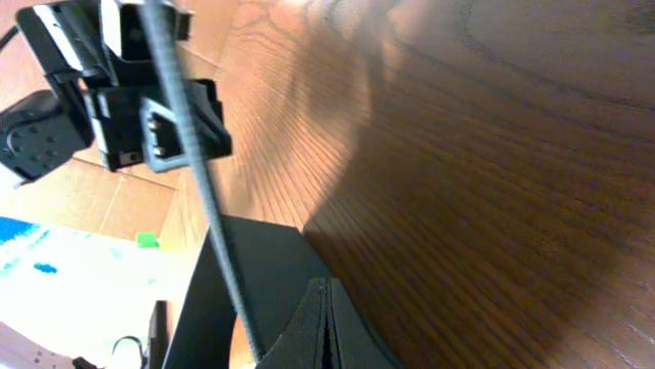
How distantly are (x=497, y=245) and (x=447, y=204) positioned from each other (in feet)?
0.117

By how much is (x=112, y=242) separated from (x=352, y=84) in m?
1.028

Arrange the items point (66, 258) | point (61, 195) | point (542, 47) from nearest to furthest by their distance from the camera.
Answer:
point (542, 47) → point (61, 195) → point (66, 258)

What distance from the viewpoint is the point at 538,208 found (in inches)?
5.58

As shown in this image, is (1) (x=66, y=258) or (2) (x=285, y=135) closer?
(2) (x=285, y=135)

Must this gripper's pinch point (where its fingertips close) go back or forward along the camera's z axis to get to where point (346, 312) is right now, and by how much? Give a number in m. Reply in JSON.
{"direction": "back", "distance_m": 0.023}

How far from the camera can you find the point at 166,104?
241 mm

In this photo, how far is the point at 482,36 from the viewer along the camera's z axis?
18.7 centimetres

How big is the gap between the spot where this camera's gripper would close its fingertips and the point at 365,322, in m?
0.131

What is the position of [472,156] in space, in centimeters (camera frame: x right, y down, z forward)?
(7.8, -1.4, 17.5)

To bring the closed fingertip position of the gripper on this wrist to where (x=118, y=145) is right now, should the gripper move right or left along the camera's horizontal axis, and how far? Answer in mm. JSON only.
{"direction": "left", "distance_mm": 158}

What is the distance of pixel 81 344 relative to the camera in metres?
1.020

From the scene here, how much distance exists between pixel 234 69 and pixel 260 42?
5.59 inches

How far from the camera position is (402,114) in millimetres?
229

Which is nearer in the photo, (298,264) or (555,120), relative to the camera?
(555,120)

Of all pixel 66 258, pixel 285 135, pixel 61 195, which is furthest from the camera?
pixel 66 258

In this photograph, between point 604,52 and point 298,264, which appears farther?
point 298,264

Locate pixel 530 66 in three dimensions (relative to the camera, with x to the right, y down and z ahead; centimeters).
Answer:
(10.0, -5.6, 15.9)

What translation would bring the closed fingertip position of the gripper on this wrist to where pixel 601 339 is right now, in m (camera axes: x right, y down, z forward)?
(0.097, 0.020, 0.020)

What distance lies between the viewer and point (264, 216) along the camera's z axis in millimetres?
386

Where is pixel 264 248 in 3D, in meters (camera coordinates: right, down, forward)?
(-0.045, 0.049, 0.251)

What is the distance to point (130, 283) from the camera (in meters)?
1.055

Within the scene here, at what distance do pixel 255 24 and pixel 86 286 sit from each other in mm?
933

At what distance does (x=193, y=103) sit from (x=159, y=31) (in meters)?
0.054

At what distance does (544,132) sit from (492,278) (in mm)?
69

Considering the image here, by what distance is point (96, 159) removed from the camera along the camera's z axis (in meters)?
0.893

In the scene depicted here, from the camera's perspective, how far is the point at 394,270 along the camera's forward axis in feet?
0.662
